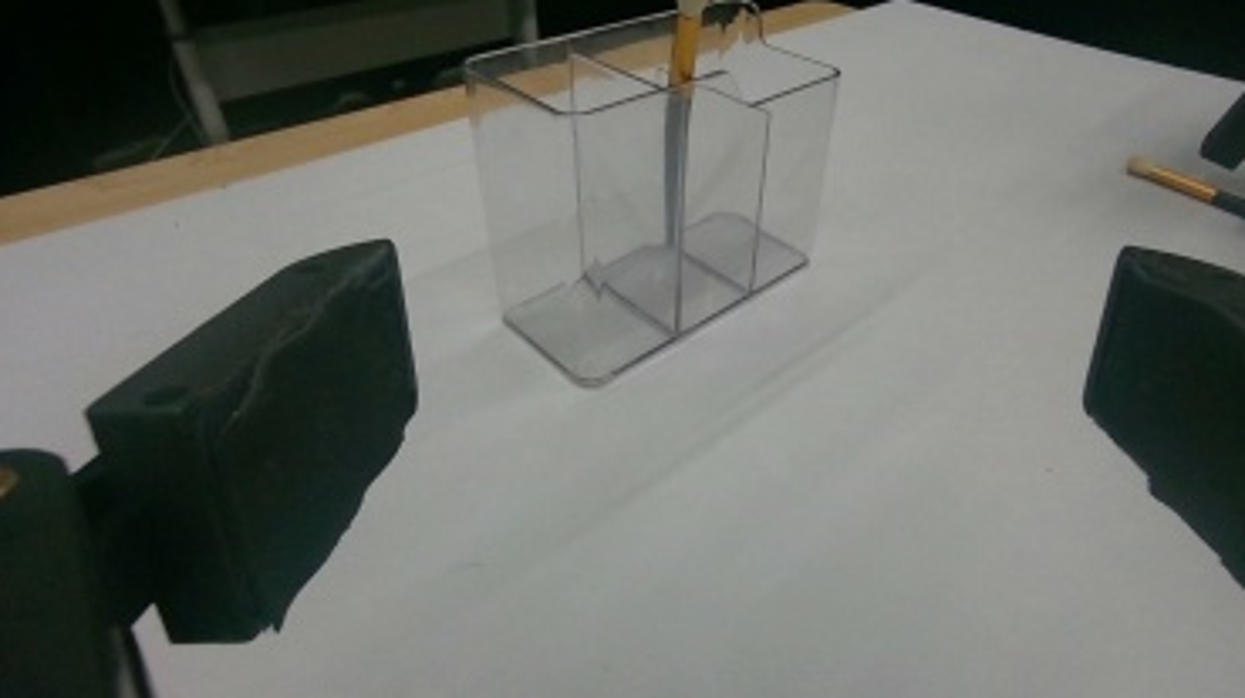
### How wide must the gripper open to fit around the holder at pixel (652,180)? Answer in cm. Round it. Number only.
13

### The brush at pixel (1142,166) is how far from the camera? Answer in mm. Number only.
408

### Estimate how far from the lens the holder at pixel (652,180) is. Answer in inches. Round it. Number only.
9

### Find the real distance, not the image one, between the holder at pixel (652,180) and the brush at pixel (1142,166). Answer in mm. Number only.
321

